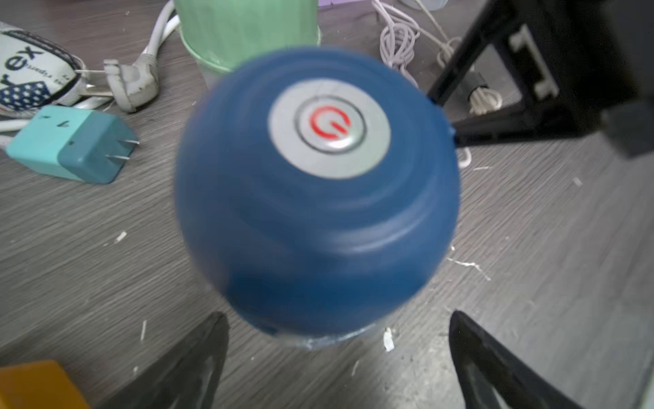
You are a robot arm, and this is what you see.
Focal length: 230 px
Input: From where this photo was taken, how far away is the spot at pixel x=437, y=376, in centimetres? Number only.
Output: 13.2
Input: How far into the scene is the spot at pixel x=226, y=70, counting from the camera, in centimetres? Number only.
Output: 13.3
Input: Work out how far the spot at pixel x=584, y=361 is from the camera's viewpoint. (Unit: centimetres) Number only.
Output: 14.7
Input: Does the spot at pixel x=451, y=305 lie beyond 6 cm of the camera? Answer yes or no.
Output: yes
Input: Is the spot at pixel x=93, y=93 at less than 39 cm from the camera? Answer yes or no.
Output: yes
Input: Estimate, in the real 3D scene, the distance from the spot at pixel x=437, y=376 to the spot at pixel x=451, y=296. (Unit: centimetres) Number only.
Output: 4.5
